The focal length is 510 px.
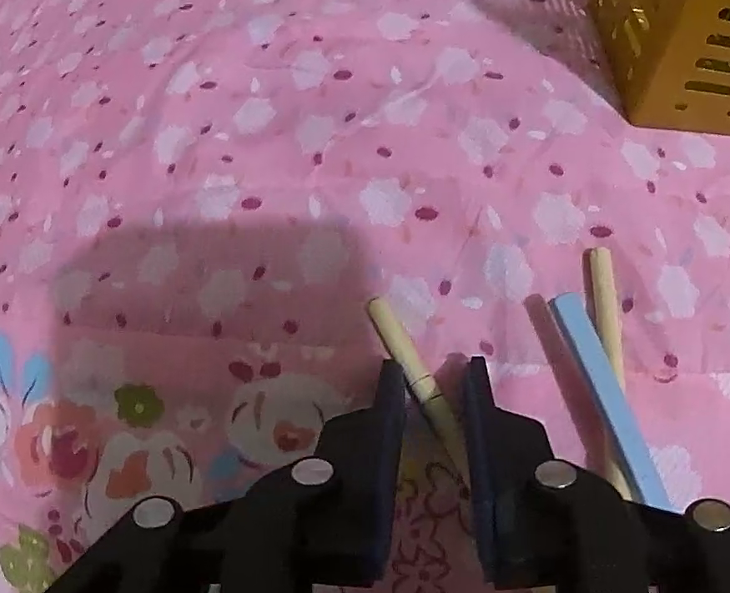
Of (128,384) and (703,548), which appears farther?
(128,384)

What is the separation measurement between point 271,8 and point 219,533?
0.654 ft

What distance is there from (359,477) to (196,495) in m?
0.066

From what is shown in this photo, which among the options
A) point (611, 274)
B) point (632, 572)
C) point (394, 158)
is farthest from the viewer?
point (394, 158)

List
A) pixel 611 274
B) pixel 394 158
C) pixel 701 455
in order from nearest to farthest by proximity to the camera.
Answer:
pixel 701 455, pixel 611 274, pixel 394 158

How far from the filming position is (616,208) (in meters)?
0.139

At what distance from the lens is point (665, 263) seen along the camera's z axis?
13.1 centimetres

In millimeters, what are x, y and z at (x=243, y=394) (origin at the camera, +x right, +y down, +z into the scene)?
(-32, 26, 132)

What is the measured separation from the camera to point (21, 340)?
5.69 inches

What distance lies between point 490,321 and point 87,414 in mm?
118

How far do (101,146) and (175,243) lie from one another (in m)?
0.062

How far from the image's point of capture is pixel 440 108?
160 millimetres

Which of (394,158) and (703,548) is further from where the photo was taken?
(394,158)

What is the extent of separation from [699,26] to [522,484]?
13.3 cm

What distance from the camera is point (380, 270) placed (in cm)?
14.1

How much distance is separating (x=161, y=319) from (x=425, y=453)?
0.271ft

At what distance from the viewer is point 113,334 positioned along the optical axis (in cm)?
14.2

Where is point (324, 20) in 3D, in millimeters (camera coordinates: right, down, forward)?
(-19, -109, 184)

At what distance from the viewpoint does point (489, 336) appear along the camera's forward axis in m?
0.130

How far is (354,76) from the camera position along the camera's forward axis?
0.556 ft

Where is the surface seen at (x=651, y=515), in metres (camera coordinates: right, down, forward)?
(0.042, 0.034, 0.064)

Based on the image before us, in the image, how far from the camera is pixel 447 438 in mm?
120

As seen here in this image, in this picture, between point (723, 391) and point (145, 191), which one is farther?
point (145, 191)
